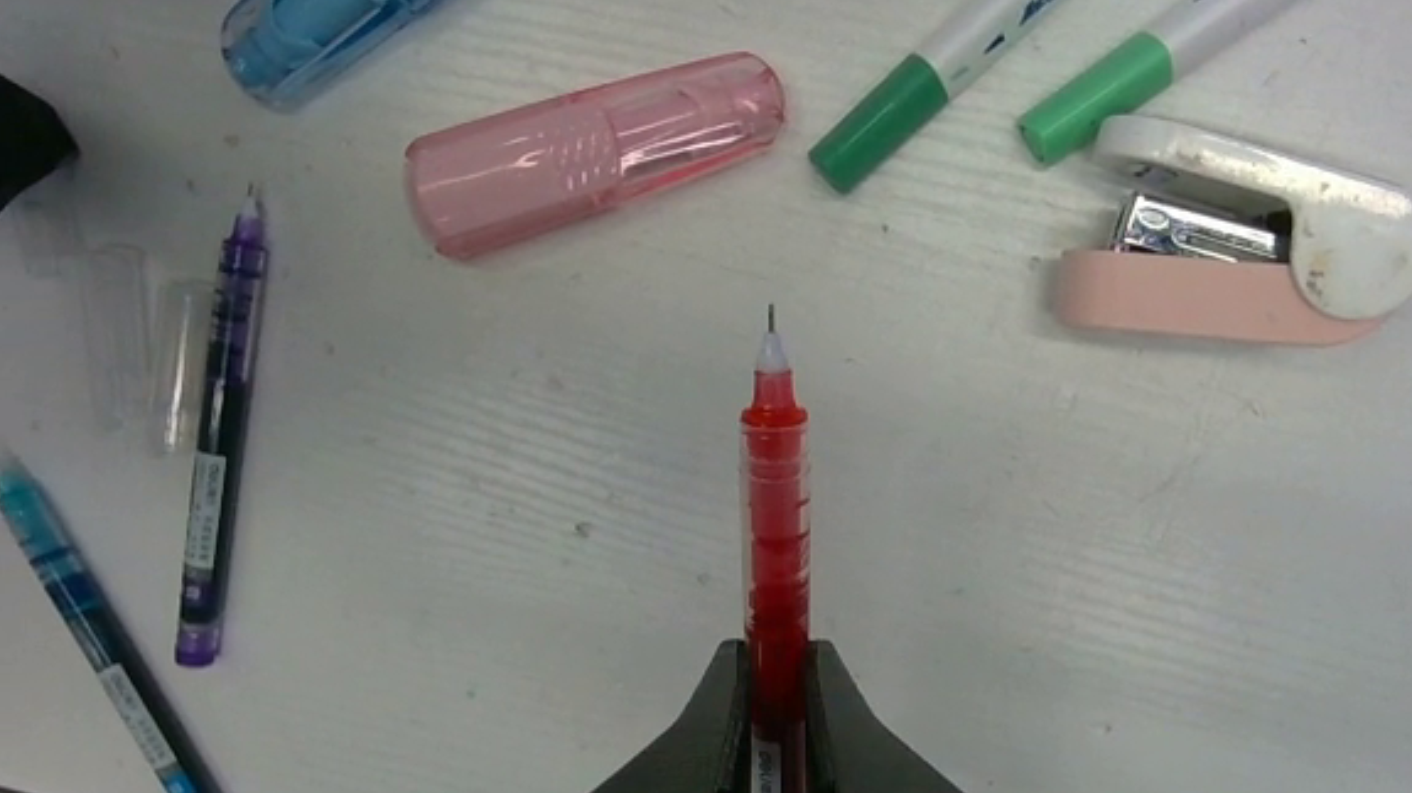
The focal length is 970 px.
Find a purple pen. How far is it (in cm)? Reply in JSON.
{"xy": [214, 455], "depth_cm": 23.6}
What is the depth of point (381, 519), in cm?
24.2
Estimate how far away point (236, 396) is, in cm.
23.5
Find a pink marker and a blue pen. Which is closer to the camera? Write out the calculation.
Pink marker: pixel (600, 148), depth: about 20.6 cm
Blue pen: pixel (96, 639), depth: about 25.0 cm
Compare the depths: 20.6 < 25.0
Answer: pink marker
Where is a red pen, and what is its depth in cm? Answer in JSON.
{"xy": [772, 516], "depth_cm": 13.0}
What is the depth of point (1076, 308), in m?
0.197
